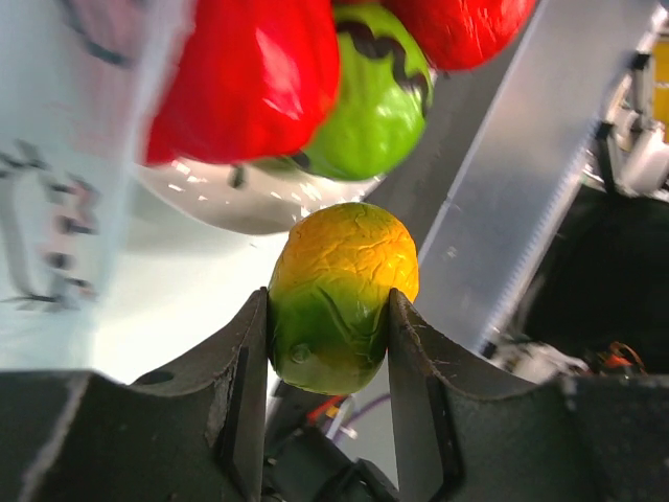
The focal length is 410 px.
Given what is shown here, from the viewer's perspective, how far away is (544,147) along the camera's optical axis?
1.795ft

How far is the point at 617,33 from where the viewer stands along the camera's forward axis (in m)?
0.58

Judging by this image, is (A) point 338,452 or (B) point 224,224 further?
(A) point 338,452

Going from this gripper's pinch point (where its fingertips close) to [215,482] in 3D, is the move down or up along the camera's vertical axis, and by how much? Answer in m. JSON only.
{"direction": "down", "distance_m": 0.023}

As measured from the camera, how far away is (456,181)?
410 mm

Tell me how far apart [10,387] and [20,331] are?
0.635ft

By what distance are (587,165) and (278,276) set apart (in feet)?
2.56

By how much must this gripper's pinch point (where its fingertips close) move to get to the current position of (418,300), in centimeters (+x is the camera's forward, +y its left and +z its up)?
(31.2, -9.4, -4.2)

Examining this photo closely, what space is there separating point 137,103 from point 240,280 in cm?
16.3

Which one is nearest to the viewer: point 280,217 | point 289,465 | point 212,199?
point 212,199

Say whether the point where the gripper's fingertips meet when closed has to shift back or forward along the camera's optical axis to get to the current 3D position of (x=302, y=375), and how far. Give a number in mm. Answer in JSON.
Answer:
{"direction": "back", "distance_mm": 21}

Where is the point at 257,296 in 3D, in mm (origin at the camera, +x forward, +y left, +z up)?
(133, 26, -16)

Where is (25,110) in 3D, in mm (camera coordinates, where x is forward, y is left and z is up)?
(154, 119, 52)

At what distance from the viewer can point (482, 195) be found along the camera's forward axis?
0.47 m

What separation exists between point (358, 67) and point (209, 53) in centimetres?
7.4

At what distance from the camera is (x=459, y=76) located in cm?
34.4

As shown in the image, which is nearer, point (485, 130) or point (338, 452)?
point (338, 452)

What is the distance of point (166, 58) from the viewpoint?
104 mm

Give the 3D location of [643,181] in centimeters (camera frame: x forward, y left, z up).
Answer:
(83.6, -63.5, 13.6)

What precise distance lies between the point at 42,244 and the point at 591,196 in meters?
0.96

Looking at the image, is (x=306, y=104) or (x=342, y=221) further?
(x=342, y=221)

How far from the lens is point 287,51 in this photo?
11.3 centimetres

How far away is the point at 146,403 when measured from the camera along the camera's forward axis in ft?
0.14

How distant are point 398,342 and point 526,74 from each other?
1.382 feet

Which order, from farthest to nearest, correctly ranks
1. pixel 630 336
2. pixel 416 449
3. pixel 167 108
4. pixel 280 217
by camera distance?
pixel 630 336 > pixel 280 217 > pixel 167 108 > pixel 416 449

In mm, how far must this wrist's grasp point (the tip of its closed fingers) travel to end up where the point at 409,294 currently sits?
28

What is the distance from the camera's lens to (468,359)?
0.283 feet
